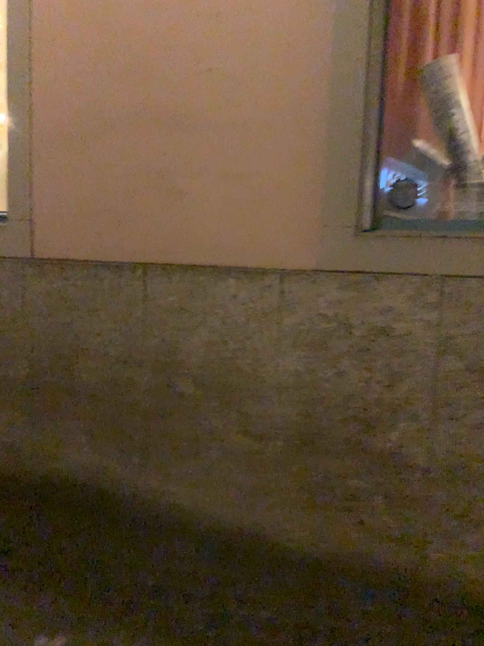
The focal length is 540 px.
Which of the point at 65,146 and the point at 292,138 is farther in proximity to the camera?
the point at 65,146

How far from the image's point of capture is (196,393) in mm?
2348

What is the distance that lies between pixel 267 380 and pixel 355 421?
393 millimetres

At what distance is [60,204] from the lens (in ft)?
8.13

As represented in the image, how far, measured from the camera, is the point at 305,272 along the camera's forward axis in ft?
7.20

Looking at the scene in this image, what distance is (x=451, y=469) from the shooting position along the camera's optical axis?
2.08 meters

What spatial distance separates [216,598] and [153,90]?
2070 mm

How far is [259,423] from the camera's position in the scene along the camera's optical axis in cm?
228

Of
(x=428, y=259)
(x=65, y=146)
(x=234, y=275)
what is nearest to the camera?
(x=428, y=259)

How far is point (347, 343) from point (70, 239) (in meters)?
1.35

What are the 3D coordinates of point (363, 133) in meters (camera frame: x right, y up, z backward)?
(0.49, 0.76, -2.15)

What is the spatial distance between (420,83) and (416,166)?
17.3 inches

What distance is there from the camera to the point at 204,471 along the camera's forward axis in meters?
2.36

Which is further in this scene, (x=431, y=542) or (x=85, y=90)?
(x=85, y=90)

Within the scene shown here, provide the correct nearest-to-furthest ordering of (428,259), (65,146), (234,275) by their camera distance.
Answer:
1. (428,259)
2. (234,275)
3. (65,146)

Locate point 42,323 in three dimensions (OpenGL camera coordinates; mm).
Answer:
(-940, 0, -2532)

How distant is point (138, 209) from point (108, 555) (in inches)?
57.7

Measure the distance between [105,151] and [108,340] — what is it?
2.78 feet

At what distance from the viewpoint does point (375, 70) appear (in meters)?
2.23

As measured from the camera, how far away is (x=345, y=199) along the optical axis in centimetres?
215

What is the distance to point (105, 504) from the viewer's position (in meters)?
2.50

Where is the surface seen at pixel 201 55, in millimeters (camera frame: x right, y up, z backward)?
(-168, 1116, -2227)

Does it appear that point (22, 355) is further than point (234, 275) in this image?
Yes
